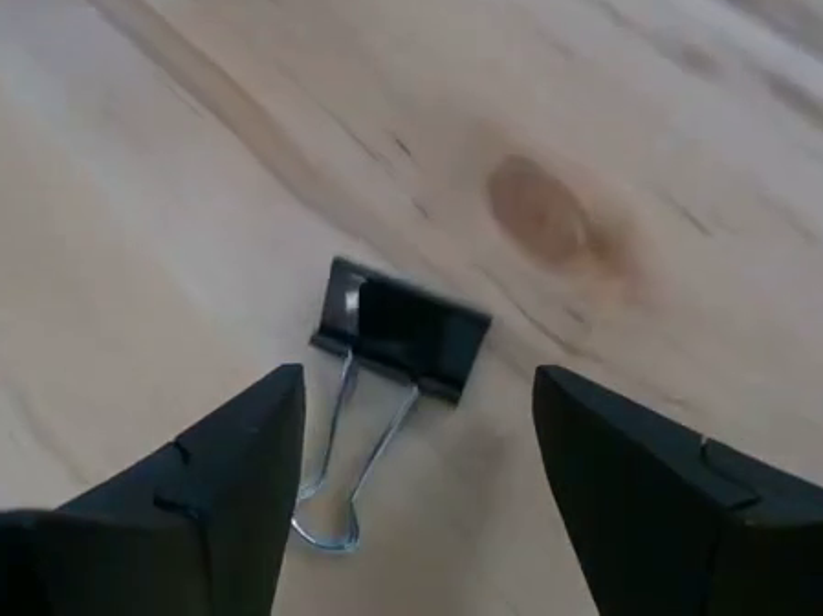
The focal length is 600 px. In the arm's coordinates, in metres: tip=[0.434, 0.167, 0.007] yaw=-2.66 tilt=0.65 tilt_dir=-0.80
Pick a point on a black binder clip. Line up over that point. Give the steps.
Black binder clip: at (402, 332)
Going straight down, the gripper lands at: (434, 390)
Gap right in the image ≈ -0.006 m
Gap up in the image ≈ 0.011 m
Image right, in the arm's axes = (cos(yaw), sin(yaw)) = (cos(-2.66), sin(-2.66)) = (-0.886, -0.463)
Image up, in the arm's axes = (-sin(yaw), cos(yaw)) = (0.463, -0.886)
Move = gap right × image right + gap up × image up = -0.006 × (-0.886, -0.463) + 0.011 × (0.463, -0.886) = (0.010, -0.007) m
New position = tip + move = (0.434, 0.167) + (0.010, -0.007) = (0.444, 0.160) m
Distance to move = √(0.010² + (-0.007)²) = 0.012 m
Lined up before moving (within 0.02 m)? 0.012 < 0.02, so yes
